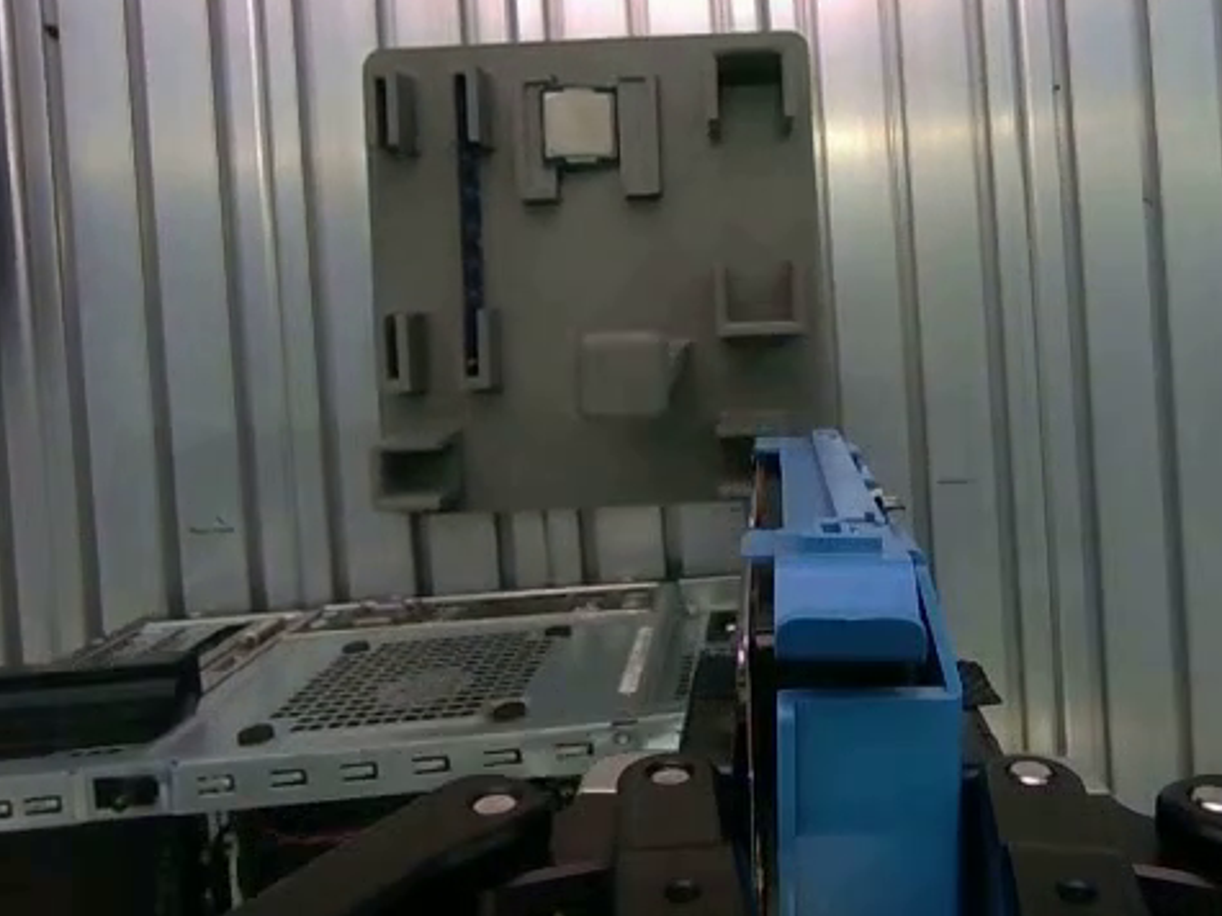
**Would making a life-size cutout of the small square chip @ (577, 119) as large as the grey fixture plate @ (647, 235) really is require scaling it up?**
Yes.

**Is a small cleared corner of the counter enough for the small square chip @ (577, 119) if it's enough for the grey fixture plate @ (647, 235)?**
Yes.

